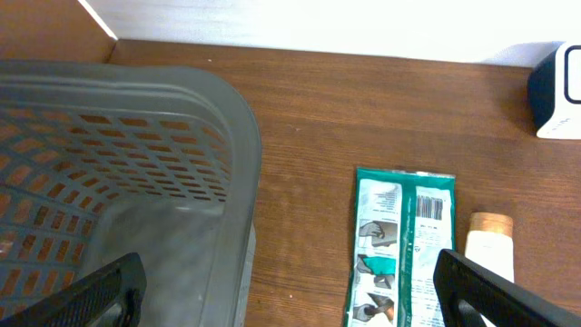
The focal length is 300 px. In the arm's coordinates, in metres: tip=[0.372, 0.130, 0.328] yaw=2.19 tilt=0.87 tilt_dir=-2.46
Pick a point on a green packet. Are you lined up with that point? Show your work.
Green packet: pixel (404, 200)
Where the gripper would land if lowered vertically: (306, 286)
Error right in the image ≈ 0.142 m
Error up in the image ≈ 0.116 m
Image right, in the arm's axes = (cos(yaw), sin(yaw)) = (cos(2.19), sin(2.19)) = (-0.580, 0.814)
Image up, in the arm's axes = (-sin(yaw), cos(yaw)) = (-0.814, -0.580)
Move = error right · image right + error up · image up = 0.142 · (-0.580, 0.814) + 0.116 · (-0.814, -0.580) = (-0.177, 0.048) m
New position = tip + move = (0.372, 0.130) + (-0.177, 0.048) = (0.195, 0.178) m
Length of the move = √((-0.177)² + 0.048²) = 0.183 m
Lined up (within 0.02 m)? 0.183 ≥ 0.02, so no
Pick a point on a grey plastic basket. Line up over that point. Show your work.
Grey plastic basket: pixel (130, 141)
Where the gripper would land if lowered vertically: (306, 286)
Error right in the image ≈ -0.157 m
Error up in the image ≈ 0.118 m
Image right, in the arm's axes = (cos(yaw), sin(yaw)) = (cos(2.19), sin(2.19)) = (-0.580, 0.814)
Image up, in the arm's axes = (-sin(yaw), cos(yaw)) = (-0.814, -0.580)
Move = error right · image right + error up · image up = -0.157 · (-0.580, 0.814) + 0.118 · (-0.814, -0.580) = (-0.005, -0.196) m
New position = tip + move = (0.372, 0.130) + (-0.005, -0.196) = (0.367, -0.066) m
Length of the move = √((-0.005)² + (-0.196)²) = 0.196 m
Already lined up (within 0.02 m)? 0.196 ≥ 0.02, so no
